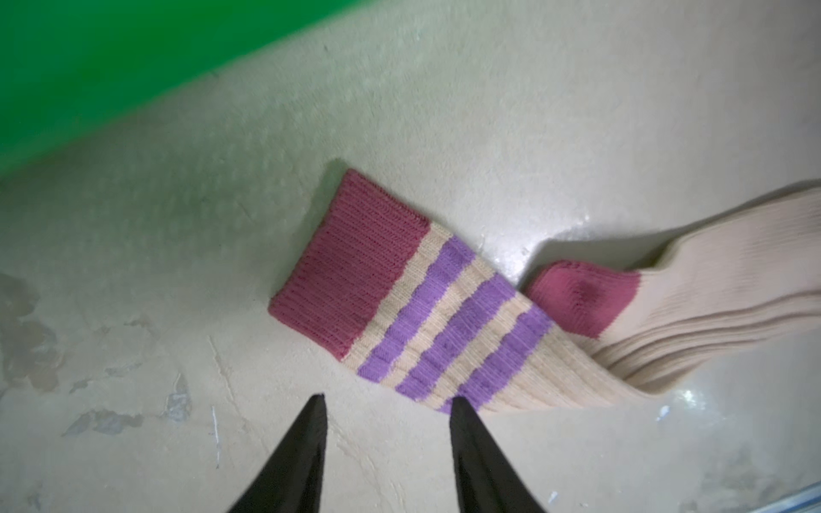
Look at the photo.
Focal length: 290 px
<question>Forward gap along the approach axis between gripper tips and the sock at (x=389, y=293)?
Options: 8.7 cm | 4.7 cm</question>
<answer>4.7 cm</answer>
